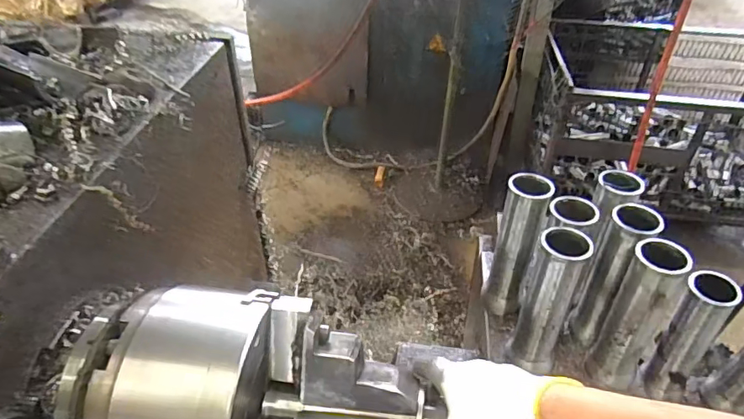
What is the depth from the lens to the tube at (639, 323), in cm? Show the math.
Opposite edges: (671, 240), (608, 388)
True span across the view ≈ 17.6 cm
Span in the image = sqrt((671 - 608)^2 + (388 - 240)^2) = 161 px
Focal length ≈ 520 px
Distance from the camera = focal length * true span / span in the image = 520 * 17.6 / 161 = 56.8 cm
